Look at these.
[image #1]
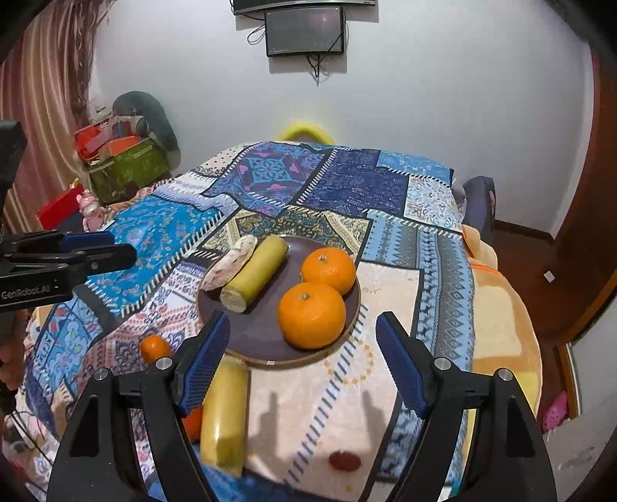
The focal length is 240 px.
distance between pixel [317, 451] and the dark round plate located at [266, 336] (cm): 13
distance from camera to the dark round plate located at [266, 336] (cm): 24
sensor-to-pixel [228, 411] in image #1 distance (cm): 16
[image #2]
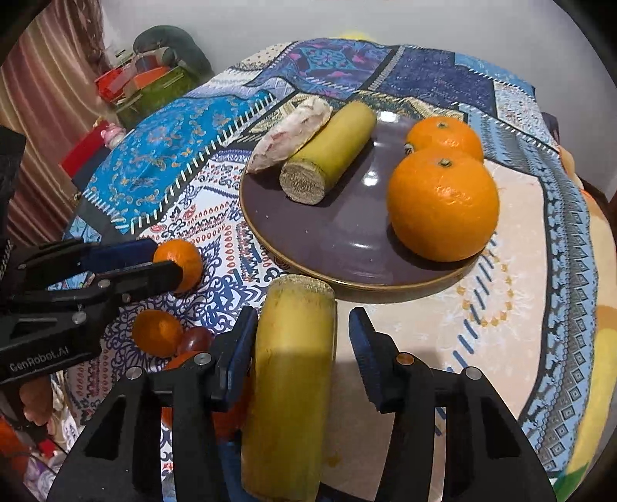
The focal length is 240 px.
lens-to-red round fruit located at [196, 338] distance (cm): 12
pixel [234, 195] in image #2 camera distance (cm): 19
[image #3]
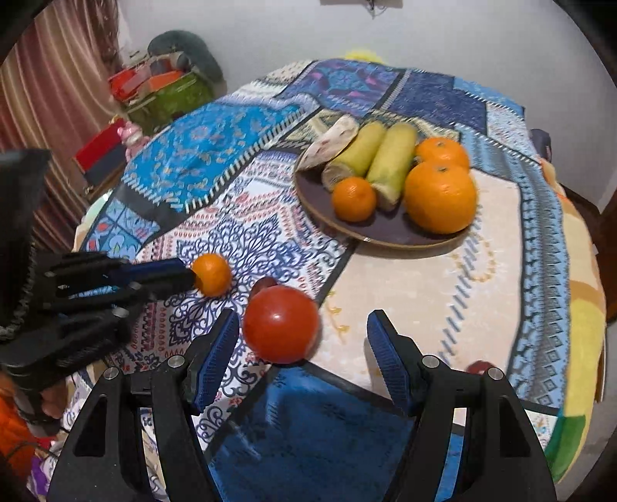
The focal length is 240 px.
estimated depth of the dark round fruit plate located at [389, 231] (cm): 19
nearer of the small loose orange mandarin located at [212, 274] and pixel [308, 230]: small loose orange mandarin located at [212, 274]
